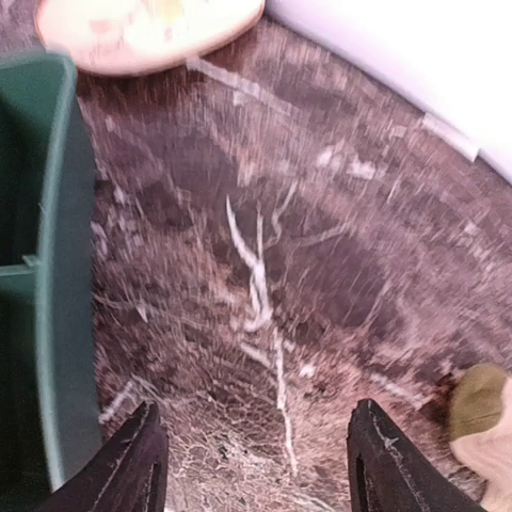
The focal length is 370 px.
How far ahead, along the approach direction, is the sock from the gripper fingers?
0.05 m
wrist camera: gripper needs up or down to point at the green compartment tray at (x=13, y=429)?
down
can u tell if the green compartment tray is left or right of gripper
left
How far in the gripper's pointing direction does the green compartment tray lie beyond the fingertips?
0.04 m
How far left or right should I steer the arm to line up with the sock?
right by 0.16 m
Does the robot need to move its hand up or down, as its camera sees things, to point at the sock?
down
